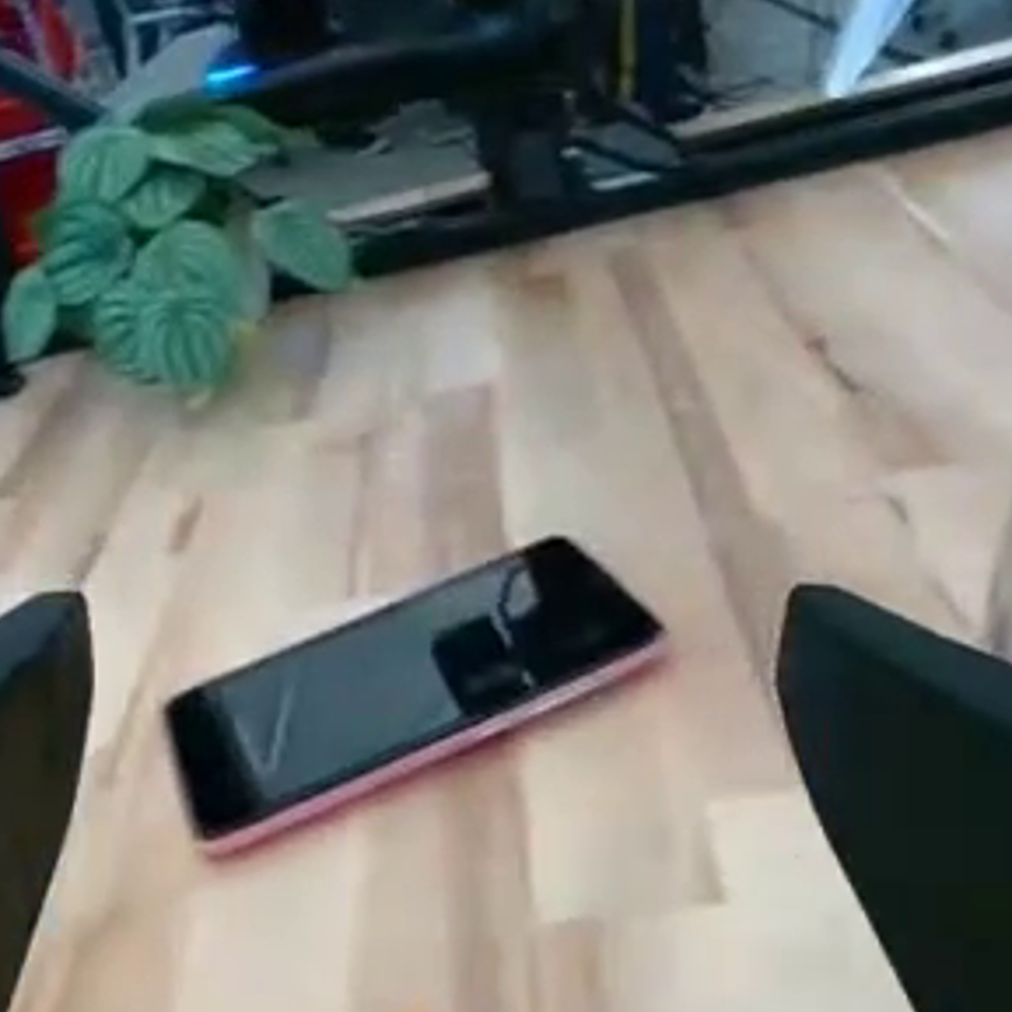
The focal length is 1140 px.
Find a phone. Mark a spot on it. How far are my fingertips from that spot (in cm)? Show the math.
Where the fingertips would meet: pixel (450, 644), depth ≈ 10.9 cm
Phone: pixel (295, 733), depth ≈ 35.7 cm
Forward = object depth - fingertip depth = 35.7 - 10.9 = 24.8 cm
Right of the fingertips ≈ -2.4 cm
Down from the fingertips ≈ 7.0 cm
Straight-line distance = √(forward² + right² + down²) = √(24.8² + (-2.4)² + 7.0²) = 25.9 cm
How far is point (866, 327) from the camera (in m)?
0.493
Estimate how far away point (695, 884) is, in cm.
27.8
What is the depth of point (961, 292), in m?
0.498
